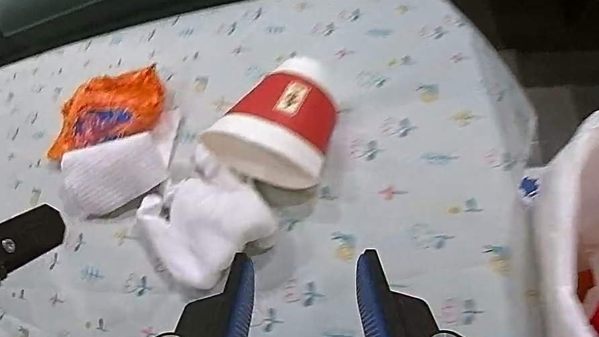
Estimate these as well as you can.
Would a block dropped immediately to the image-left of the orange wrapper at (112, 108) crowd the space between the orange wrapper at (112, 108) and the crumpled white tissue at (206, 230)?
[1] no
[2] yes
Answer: 1
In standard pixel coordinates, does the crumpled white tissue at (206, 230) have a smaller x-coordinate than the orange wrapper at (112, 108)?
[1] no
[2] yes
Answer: 1
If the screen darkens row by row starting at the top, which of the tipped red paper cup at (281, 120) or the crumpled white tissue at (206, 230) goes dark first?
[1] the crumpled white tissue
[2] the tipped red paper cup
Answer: 2
